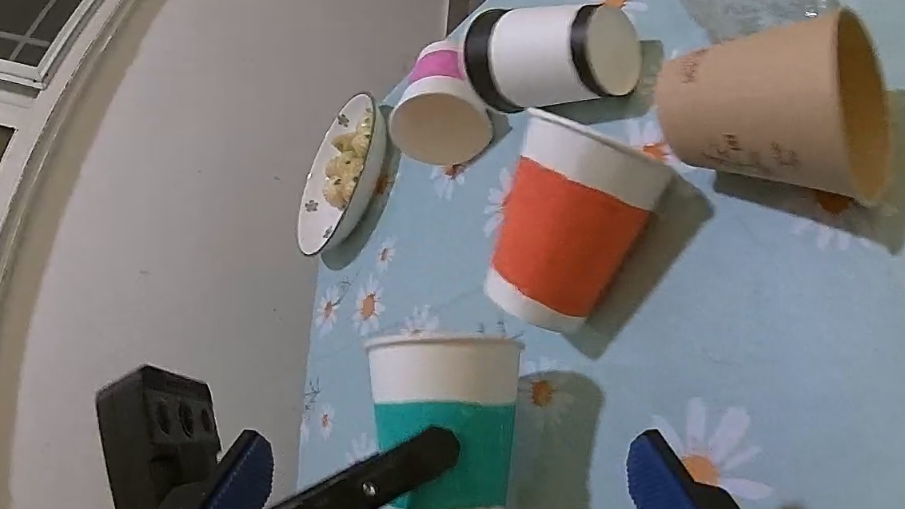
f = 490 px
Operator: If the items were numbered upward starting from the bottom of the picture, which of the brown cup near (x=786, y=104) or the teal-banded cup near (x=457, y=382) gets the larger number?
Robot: The brown cup.
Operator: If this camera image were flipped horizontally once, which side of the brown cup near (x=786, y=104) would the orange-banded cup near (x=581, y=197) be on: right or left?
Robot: Right.
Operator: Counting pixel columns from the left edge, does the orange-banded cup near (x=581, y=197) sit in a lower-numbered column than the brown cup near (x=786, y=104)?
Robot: Yes.
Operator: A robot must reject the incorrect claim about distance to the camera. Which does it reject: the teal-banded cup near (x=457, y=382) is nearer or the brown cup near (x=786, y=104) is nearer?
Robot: The teal-banded cup is nearer.
